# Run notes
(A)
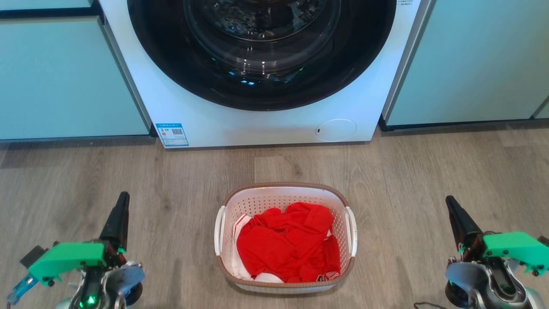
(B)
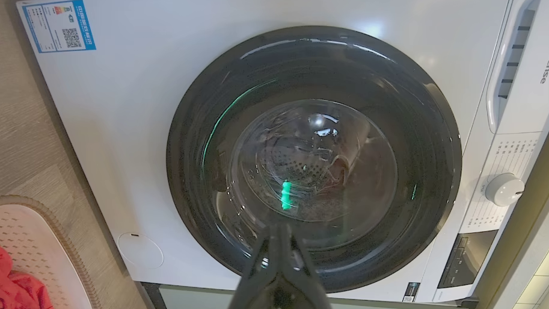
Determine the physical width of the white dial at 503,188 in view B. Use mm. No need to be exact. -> Approx. 56 mm.
